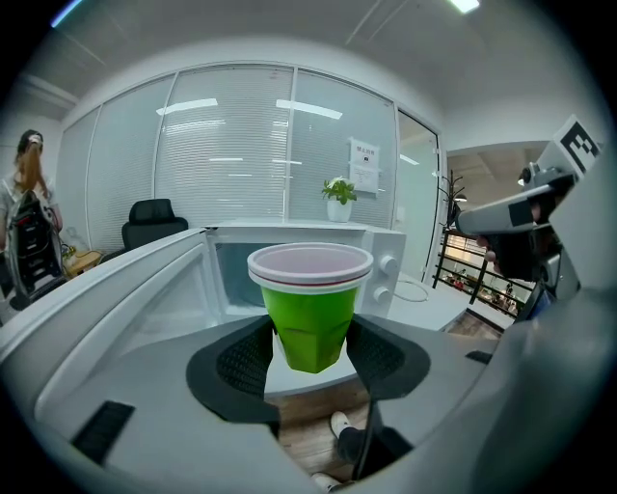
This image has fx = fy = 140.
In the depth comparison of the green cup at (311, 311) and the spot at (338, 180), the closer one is the green cup at (311, 311).
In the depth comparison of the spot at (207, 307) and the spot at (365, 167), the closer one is the spot at (207, 307).
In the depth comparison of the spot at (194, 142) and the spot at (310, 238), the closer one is the spot at (310, 238).
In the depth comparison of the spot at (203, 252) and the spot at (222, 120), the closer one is the spot at (203, 252).
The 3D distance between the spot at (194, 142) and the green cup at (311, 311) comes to 1.64 m.
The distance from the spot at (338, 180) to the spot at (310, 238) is 0.28 m.
